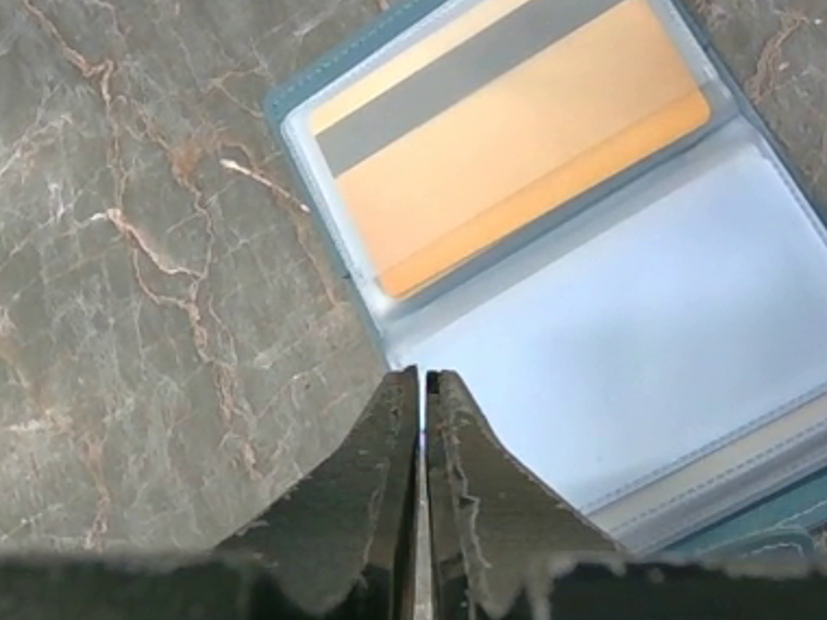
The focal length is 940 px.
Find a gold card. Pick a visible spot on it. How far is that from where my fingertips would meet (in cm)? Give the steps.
Where the fingertips would meet: pixel (420, 389), depth ≈ 15.0 cm
Gold card: pixel (540, 94), depth ≈ 21.8 cm
Ahead = object depth − fingertip depth = 21.8 − 15.0 = 6.8 cm
Right of the fingertips ≈ 2.7 cm
Down from the fingertips ≈ -6.0 cm
Distance = √(ahead² + right² + down²) = √(6.8² + 2.7² + (-6.0)²) = 9.5 cm
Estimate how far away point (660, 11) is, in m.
0.211
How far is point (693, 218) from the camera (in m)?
0.198
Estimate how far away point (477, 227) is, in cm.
21.9
